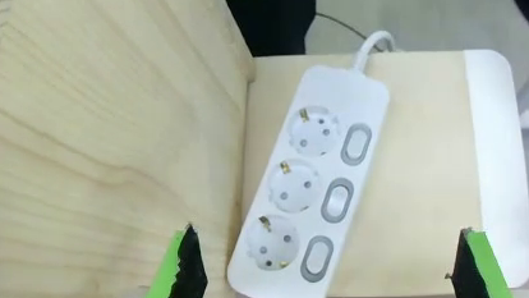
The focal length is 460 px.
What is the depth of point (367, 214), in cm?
34.1
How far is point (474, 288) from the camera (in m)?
0.112
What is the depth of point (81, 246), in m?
0.139
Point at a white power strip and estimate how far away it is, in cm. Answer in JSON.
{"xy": [290, 243], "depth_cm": 30.2}
